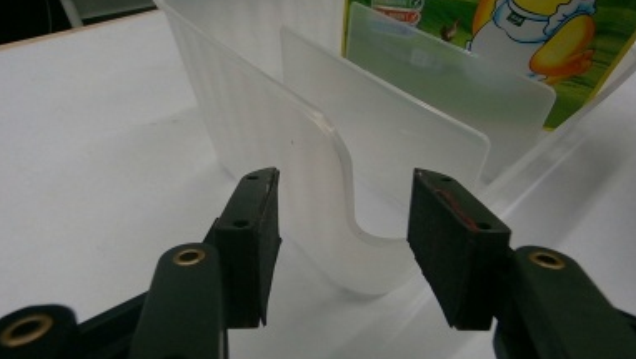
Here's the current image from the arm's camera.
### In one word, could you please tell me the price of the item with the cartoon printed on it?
Unknown

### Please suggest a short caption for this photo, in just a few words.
Gripper approaching a translucent plastic holder

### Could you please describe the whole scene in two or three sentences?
Two black gripper jaws reach in from the bottom of the view toward a translucent white plastic holder with upright dividers, which rests on a pale surface. Behind the dividers is a green item printed with a yellow and white cartoon character.

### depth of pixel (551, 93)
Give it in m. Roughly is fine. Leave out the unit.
0.18

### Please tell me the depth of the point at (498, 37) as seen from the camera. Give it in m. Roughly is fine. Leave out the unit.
0.20

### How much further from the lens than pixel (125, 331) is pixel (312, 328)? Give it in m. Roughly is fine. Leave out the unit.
0.08

